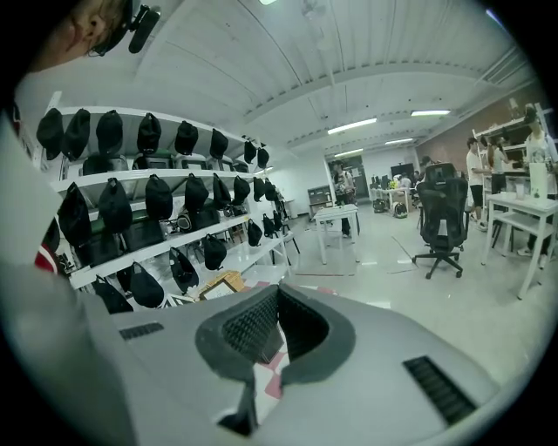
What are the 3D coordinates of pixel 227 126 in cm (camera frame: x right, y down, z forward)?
(-85.2, -159.4, 184.6)

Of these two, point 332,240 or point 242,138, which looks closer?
point 242,138

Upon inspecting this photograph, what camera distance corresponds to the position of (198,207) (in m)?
0.771

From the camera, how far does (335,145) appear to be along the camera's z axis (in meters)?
4.200

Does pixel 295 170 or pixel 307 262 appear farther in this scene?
pixel 295 170

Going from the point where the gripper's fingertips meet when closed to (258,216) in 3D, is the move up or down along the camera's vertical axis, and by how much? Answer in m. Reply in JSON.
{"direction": "up", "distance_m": 0.108}

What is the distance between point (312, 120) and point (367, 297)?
3.666m

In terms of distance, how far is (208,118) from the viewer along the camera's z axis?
178.6 centimetres

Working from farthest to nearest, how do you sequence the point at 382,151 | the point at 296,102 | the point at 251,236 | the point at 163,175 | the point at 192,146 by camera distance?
1. the point at 382,151
2. the point at 296,102
3. the point at 251,236
4. the point at 192,146
5. the point at 163,175

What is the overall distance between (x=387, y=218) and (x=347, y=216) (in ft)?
8.185

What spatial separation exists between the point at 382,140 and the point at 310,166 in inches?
112.50

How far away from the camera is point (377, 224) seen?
112.26 inches

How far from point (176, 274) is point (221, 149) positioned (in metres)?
0.956

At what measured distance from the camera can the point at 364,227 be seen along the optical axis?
290.8 centimetres

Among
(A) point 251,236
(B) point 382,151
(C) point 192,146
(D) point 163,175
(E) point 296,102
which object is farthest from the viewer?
(B) point 382,151

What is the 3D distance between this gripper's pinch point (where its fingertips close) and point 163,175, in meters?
0.878

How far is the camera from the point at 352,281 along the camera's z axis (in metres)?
1.346

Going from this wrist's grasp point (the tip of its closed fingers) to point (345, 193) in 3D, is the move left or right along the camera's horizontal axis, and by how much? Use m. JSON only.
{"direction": "right", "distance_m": 1.312}

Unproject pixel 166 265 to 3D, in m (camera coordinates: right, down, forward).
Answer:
(-2.525, 0.984, 2.368)

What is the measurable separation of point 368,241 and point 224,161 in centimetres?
260.2

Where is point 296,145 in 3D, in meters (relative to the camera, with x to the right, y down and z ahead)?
(0.532, -2.363, 3.750)

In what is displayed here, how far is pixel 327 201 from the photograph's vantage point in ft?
14.606

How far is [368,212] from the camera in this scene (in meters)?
4.100

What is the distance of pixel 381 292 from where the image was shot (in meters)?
1.034

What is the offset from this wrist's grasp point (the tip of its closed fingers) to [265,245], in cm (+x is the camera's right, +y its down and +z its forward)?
(-15.3, 22.7, 144.1)

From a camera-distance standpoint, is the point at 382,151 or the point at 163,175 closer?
the point at 163,175

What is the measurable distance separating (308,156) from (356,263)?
3787 millimetres
